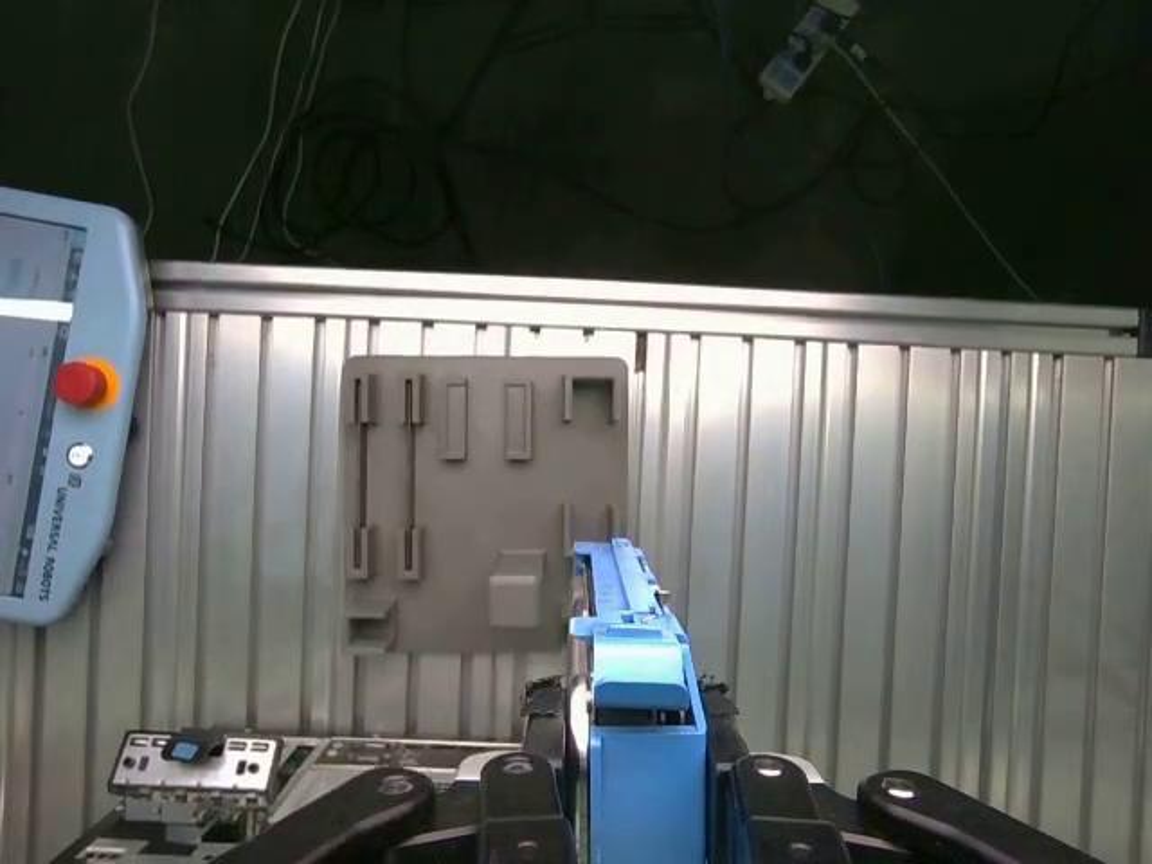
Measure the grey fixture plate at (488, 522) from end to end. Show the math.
Actual size ≈ 21.8 cm
Edge pixels: (479, 654), (482, 357)
Size in the image = √((482 − 479)² + (654 − 357)²) = 297 px
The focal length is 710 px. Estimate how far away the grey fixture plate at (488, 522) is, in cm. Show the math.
Depth = focal length × actual size ÷ size in the image = 710 × 21.8 ÷ 297 = 52.1 cm
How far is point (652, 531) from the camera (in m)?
0.533
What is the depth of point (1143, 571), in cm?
54.1
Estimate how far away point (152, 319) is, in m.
0.521
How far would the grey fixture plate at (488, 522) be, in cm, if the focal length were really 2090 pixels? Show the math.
Depth = focal length × actual size ÷ size in the image = 2090 × 21.8 ÷ 297 = 153.4 cm
